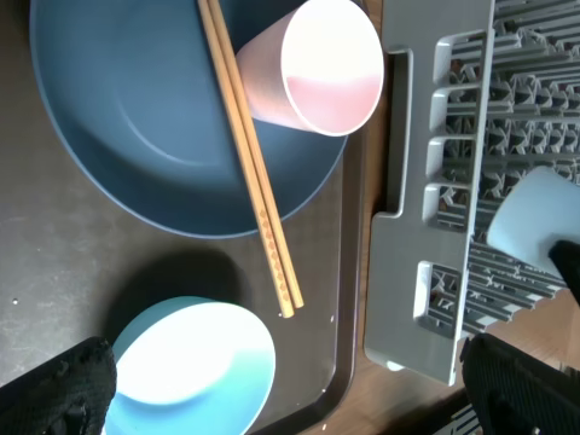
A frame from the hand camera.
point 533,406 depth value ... 2.8 in
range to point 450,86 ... 12.6 in
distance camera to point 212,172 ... 11.1 in
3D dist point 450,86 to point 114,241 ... 11.1 in
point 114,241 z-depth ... 10.0 in
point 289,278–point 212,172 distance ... 3.7 in
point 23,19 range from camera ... 8.2 in
